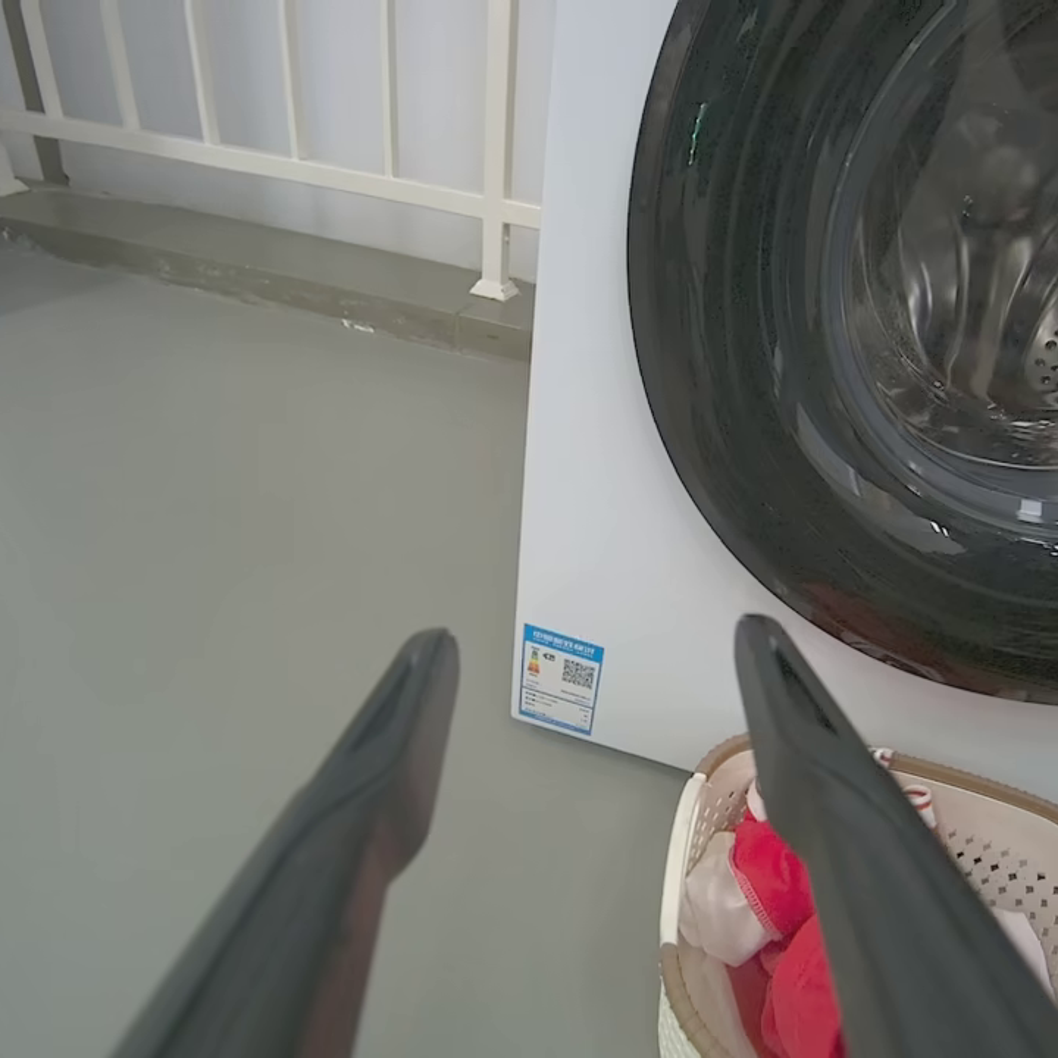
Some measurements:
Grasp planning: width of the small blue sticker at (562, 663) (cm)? 5.5
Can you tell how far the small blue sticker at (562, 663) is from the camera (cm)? 50.1
